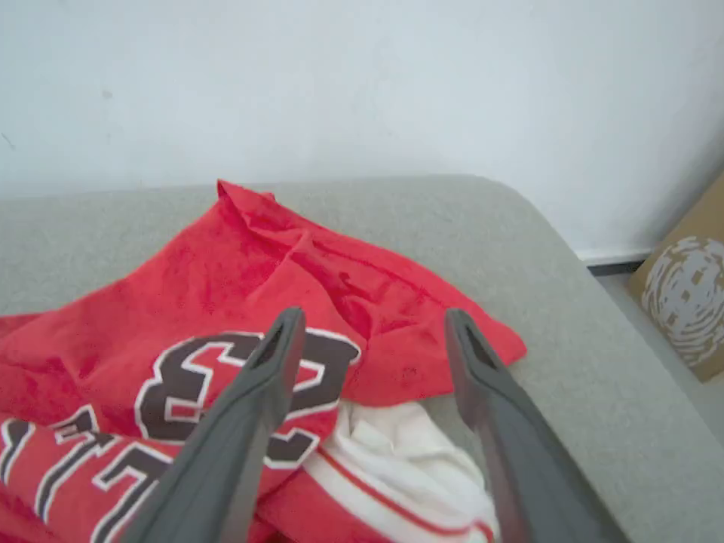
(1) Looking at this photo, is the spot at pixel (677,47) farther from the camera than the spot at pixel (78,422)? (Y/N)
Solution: Y.
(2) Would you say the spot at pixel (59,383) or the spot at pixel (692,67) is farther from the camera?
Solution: spot at pixel (692,67)
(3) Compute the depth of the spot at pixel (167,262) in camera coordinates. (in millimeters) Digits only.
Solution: 241
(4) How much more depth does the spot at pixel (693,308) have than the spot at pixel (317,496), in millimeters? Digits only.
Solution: 451
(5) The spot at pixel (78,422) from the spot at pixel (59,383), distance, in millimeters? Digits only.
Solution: 30
